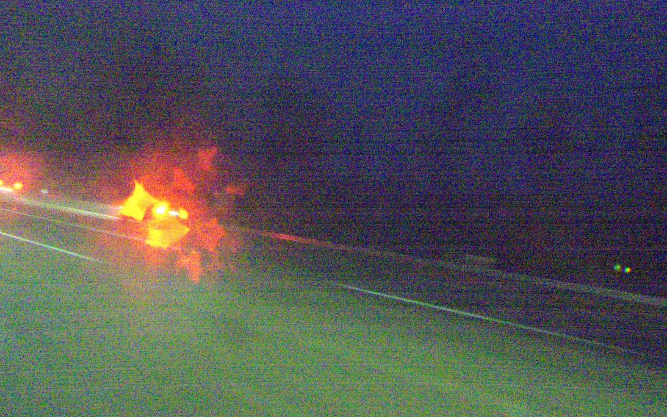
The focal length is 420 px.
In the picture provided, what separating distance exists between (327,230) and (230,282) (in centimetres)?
2593

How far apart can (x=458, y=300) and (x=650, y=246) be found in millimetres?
25783

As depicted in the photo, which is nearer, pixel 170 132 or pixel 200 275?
pixel 200 275

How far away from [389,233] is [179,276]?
48808mm

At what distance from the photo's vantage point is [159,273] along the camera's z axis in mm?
8500

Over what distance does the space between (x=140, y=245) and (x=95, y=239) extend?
1.48 m

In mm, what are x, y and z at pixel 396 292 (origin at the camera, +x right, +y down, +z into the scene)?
(1472, 1890, 9707)

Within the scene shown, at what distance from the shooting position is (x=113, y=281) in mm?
7296

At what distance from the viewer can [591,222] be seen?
29.1 meters

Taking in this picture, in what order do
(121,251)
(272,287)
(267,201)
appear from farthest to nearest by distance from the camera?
(267,201)
(121,251)
(272,287)

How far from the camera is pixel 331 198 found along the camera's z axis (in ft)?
122

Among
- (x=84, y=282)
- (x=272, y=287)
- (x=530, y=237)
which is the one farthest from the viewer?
(x=530, y=237)

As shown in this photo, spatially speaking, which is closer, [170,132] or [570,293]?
[570,293]

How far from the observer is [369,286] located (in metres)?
10.1

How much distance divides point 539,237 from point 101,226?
23.9 meters

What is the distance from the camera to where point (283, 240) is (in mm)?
27953

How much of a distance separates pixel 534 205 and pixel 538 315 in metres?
16.5

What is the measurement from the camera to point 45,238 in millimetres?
11194

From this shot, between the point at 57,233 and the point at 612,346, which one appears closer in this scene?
the point at 612,346

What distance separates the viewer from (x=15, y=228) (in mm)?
13243

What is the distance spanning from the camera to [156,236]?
14.8 meters

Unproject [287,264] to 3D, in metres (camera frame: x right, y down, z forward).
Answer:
(-1.54, 1.82, 14.15)

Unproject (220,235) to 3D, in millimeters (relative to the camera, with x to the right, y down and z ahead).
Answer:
(-8457, 1997, 31477)
